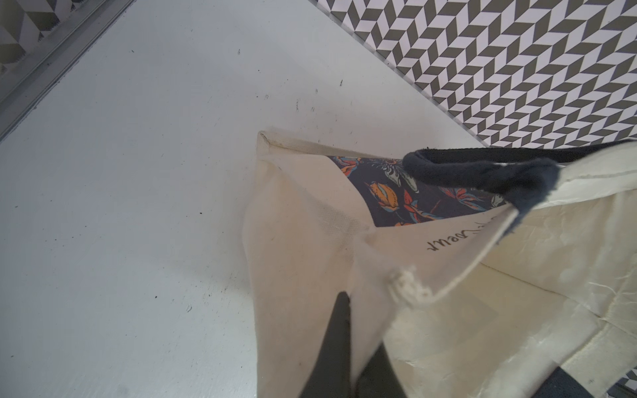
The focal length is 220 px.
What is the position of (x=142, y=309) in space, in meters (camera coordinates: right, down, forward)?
(-0.189, 0.104, 0.228)

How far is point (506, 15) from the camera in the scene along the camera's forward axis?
0.34m

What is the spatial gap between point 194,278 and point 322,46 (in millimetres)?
388

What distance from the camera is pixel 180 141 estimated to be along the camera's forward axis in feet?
0.94

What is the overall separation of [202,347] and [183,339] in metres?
0.02

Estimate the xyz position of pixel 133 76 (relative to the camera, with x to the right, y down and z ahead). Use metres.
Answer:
(-0.237, -0.144, 0.273)

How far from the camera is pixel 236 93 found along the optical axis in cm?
32.4

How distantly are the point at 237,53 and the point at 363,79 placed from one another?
219 mm

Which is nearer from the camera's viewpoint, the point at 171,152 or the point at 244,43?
the point at 171,152

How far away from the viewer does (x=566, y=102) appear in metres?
0.41

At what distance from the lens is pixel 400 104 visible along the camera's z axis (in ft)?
1.45

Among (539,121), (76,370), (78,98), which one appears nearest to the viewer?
(76,370)

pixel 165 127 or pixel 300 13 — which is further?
pixel 300 13

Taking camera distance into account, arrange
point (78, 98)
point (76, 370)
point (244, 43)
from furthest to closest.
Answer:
point (244, 43) → point (78, 98) → point (76, 370)

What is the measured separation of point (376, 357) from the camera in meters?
0.06

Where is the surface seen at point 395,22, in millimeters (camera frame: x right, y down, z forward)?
(119, -288, 381)

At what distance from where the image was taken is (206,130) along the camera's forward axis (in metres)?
0.30

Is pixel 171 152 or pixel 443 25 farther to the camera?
pixel 443 25

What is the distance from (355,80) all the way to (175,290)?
408mm

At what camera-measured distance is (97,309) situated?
215mm

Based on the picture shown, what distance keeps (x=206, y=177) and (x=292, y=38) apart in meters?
0.26

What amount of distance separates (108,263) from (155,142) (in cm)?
13.5

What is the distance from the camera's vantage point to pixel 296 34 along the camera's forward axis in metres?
0.37
